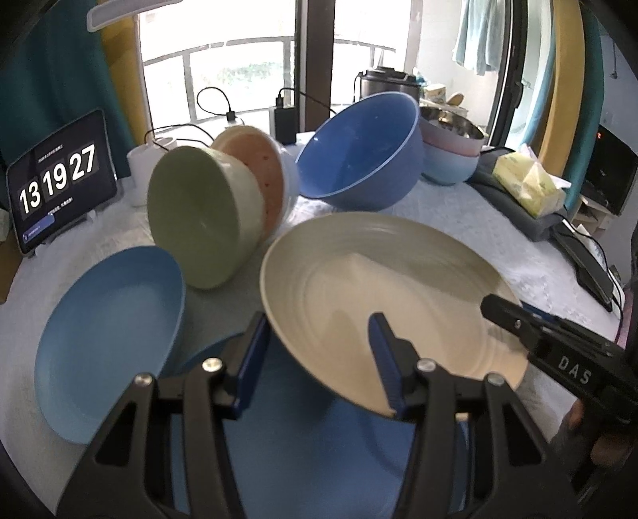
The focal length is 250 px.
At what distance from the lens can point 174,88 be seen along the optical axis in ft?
4.064

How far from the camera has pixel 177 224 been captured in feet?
0.675

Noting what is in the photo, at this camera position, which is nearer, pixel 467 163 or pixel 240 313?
pixel 240 313

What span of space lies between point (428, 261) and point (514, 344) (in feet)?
0.355

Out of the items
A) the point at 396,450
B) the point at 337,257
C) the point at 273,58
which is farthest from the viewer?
the point at 273,58

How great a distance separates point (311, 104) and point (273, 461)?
578mm

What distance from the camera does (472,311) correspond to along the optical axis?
16.0cm

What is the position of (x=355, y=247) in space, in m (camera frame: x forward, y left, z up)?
(0.209, -0.033, 0.009)

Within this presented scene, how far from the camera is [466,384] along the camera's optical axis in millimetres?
67

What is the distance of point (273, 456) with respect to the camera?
107 millimetres

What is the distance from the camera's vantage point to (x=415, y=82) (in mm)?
239

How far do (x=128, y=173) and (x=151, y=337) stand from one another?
37.3cm

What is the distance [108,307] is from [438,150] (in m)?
0.424

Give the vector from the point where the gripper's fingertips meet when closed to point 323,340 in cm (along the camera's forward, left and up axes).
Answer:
(0.6, -0.4, -1.3)

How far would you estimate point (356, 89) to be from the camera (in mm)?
275

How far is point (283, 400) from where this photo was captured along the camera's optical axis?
13.3 centimetres

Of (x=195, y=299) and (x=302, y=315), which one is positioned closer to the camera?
(x=302, y=315)

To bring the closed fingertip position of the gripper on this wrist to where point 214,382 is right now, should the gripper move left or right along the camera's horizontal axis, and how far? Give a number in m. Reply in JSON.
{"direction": "left", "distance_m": 0.034}

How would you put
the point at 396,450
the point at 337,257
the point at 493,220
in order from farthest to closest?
1. the point at 493,220
2. the point at 337,257
3. the point at 396,450

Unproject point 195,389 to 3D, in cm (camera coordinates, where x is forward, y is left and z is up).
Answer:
(6.2, 3.8, -4.1)

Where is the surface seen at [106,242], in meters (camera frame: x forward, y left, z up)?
(0.231, 0.274, 0.020)

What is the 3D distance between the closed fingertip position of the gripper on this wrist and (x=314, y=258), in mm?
67

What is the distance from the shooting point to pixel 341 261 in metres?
0.199

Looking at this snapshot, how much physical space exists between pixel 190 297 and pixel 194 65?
1.881 meters

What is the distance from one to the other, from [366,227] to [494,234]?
0.193 m

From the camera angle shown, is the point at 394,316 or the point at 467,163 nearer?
the point at 394,316

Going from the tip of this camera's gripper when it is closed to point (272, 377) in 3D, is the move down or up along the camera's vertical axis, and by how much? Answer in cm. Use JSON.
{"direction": "down", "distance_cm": 4.1}
